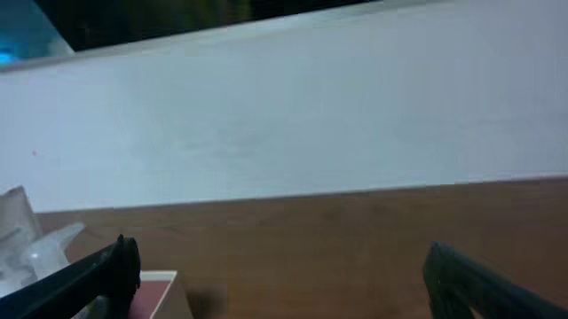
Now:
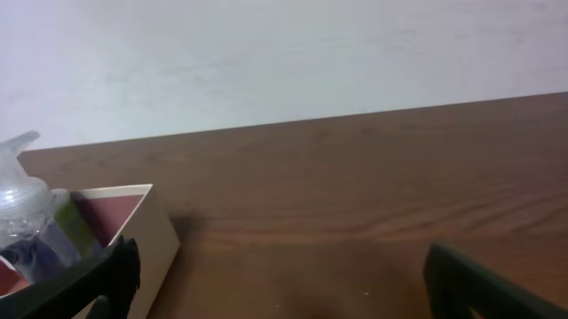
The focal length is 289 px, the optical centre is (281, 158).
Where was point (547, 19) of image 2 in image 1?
[537, 113]
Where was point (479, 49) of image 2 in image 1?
[479, 135]
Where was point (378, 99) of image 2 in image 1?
[386, 177]
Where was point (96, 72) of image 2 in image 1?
[127, 144]
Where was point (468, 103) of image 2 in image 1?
[472, 182]
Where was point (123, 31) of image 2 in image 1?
[156, 111]
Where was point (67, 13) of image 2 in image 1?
[110, 96]
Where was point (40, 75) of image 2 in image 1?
[77, 146]
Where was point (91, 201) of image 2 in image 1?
hidden
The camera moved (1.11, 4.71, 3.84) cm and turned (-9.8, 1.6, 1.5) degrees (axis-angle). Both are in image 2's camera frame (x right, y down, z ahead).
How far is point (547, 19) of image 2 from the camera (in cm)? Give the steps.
In image 1: (537, 113)
Lens distortion: small
Without the rotation = (537, 113) rotated by (9.8, -1.6, -1.5) degrees = (532, 55)
Disparity in y = 55 - 19 = 36 px
Pixels from centre = 55 - 158 = -103 px
Depth = (focal length * move down - pixels from centre * move ahead) / disparity = (289 * 4.71 - (-103) * 3.84) / 36 = (1361.19 - (-395.52)) / 36 = 1756.71 / 36 = 48.8 cm
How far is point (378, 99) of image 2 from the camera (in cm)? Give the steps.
In image 1: (386, 177)
Lens distortion: small
Without the rotation = (386, 177) rotated by (9.8, -1.6, -1.5) degrees = (377, 125)
Disparity in y = 125 - 99 = 26 px
Pixels from centre = 125 - 158 = -33 px
Depth = (focal length * move down - pixels from centre * move ahead) / disparity = (289 * 4.71 - (-33) * 3.84) / 26 = (1361.19 - (-126.72)) / 26 = 1487.91 / 26 = 57.2 cm
